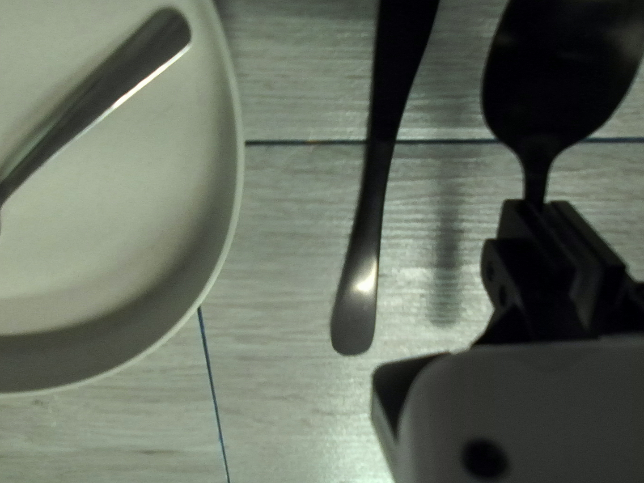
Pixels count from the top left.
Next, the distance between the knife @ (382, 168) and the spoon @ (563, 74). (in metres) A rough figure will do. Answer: They're about 0.08 m apart.
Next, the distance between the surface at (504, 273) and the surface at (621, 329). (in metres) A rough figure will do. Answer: They're about 0.03 m apart.
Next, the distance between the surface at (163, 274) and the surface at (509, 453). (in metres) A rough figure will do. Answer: They're about 0.18 m apart.
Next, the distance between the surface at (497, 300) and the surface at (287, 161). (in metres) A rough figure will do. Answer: They're about 0.11 m apart.
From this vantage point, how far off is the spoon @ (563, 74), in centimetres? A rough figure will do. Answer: It's about 13 cm away.
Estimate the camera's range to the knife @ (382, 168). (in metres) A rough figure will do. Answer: Roughly 0.20 m from the viewpoint.
